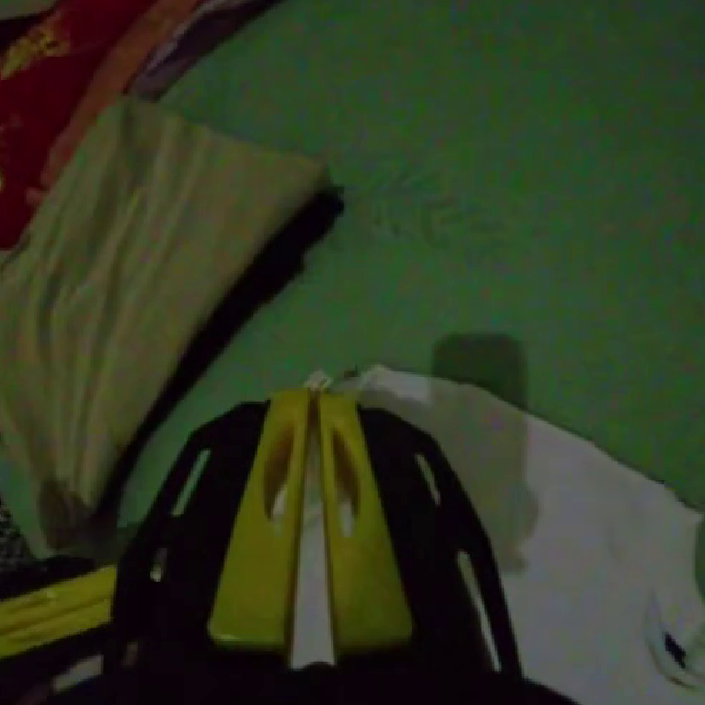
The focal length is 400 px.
Input: Which is nearer to the camera, would you say: the spot at 226,340 or the spot at 654,568?
Output: spot at 654,568
Input: Please determine how far apart the spot at 654,568 and the spot at 174,400 are. (Unit: centimetres)
Output: 33.5
Input: Given the spot at 171,169 and the spot at 640,567, return the one farther from the camera.
Output: spot at 171,169
Input: What depth does the camera see the spot at 605,500 at, in centimetres?
Output: 18.2
